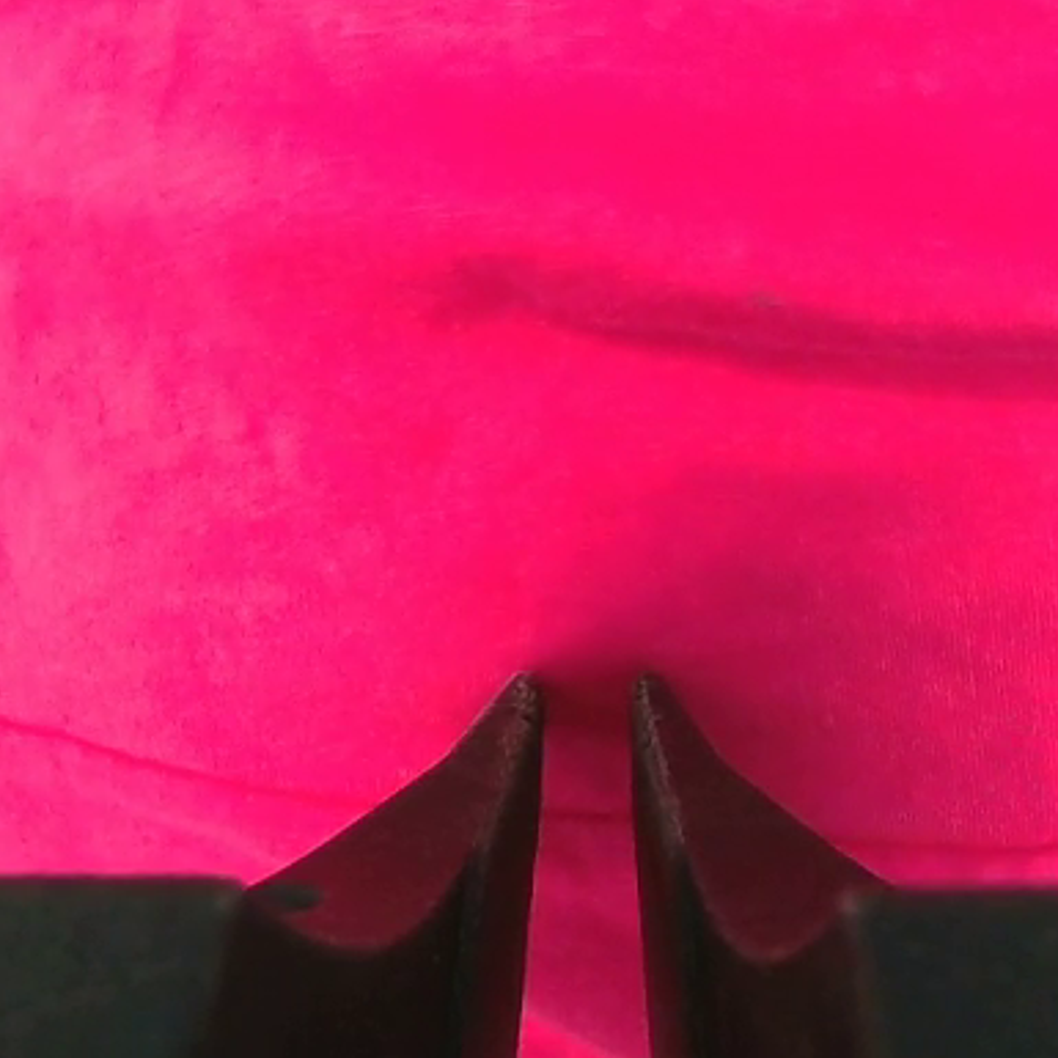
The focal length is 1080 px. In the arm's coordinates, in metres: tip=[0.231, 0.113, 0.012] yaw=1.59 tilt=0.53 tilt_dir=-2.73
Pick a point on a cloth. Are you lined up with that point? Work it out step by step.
Cloth: at (897, 322)
Going straight down, the gripper lands at: (584, 700)
Error right in the image: about 0.036 m
Error up in the image: about 0.053 m
Image right, in the arm's axes = (cos(yaw), sin(yaw)) = (cos(1.59), sin(1.59)) = (-0.019, 1.000)
Image up, in the arm's axes = (-sin(yaw), cos(yaw)) = (-1.000, -0.019)
Move = error right * image right + error up * image up = 0.036 * (-0.019, 1.000) + 0.053 * (-1.000, -0.019) = (-0.054, 0.035) m
Target = tip + move = (0.231, 0.113) + (-0.054, 0.035) = (0.177, 0.148) m
Length of the move = sqrt((-0.054)^2 + 0.035^2) = 0.064 m
Lined up (within 0.02 m)? 0.064 >= 0.02, so no
